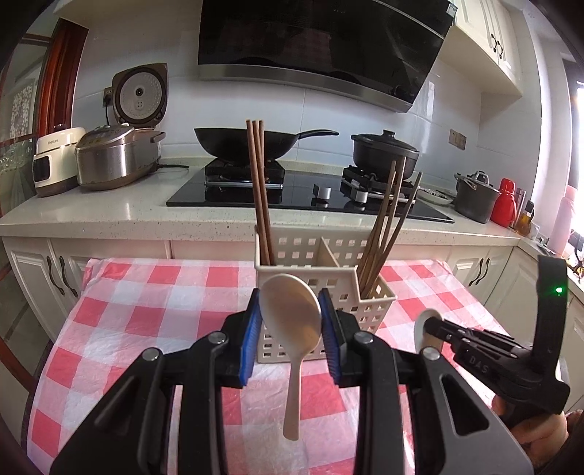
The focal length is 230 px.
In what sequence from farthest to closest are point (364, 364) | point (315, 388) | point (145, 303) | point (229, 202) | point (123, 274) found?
point (229, 202), point (123, 274), point (145, 303), point (315, 388), point (364, 364)

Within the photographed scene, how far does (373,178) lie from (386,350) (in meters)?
0.67

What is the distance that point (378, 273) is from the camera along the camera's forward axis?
0.25 meters

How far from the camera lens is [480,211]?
66.4cm

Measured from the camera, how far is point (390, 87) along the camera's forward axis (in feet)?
2.35

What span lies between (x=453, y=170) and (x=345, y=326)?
4.920 feet

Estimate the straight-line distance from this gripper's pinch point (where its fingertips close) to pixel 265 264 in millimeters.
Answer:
114

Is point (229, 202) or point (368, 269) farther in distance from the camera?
point (229, 202)

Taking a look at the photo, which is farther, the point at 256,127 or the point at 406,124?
the point at 406,124

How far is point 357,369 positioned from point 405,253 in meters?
0.51

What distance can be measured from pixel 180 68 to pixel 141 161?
1.544 feet

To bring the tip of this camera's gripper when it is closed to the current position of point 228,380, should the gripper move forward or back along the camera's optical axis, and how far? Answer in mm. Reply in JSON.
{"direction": "back", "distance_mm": 68}

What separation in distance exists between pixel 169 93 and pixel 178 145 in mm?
243

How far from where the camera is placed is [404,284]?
0.43 metres

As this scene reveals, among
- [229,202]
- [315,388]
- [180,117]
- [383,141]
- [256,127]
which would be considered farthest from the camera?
[180,117]

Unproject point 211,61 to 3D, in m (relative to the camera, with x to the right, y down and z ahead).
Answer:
(-0.284, -0.639, 0.582)

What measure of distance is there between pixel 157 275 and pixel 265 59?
0.77m

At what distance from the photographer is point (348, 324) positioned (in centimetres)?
9.0

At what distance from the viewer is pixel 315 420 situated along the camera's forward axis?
0.18 metres

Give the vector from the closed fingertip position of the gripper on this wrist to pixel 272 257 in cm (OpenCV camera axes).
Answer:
(-2.1, -1.6, 11.8)

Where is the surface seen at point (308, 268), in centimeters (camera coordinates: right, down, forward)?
(1.4, 2.3, 18.0)

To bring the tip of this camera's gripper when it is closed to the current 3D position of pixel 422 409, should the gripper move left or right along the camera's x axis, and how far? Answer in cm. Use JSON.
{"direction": "right", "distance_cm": 4.0}

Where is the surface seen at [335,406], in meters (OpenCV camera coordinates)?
(0.050, 0.185, 0.198)

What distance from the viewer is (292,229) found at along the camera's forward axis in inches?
9.90

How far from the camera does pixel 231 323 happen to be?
0.09 meters

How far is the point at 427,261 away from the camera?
53.5cm

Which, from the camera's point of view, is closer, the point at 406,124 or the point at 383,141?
the point at 383,141
